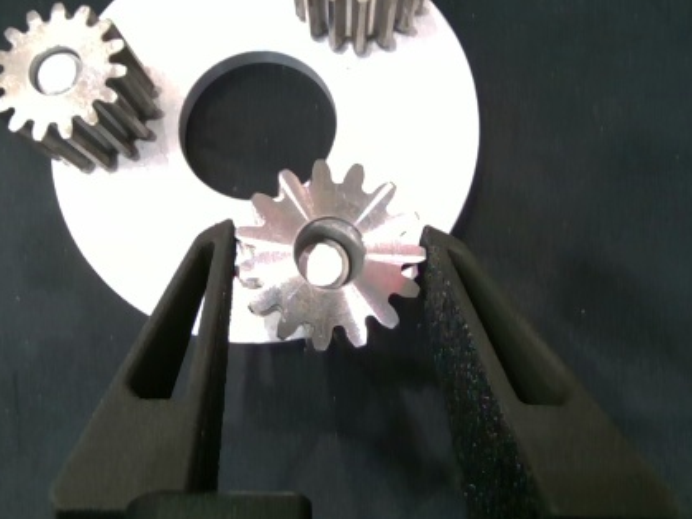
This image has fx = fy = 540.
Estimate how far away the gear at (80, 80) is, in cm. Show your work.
Actual size ≈ 3.9 cm
Edge pixels: (38, 145), (115, 28)
Size in pixels = √((115 − 38)² + (145 − 28)²) = 140 px
Distance = focal length × actual size / size in pixels = 540 × 3.9 / 140 = 15.0 cm
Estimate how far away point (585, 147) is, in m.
0.170
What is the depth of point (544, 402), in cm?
8.2
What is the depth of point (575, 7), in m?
0.177
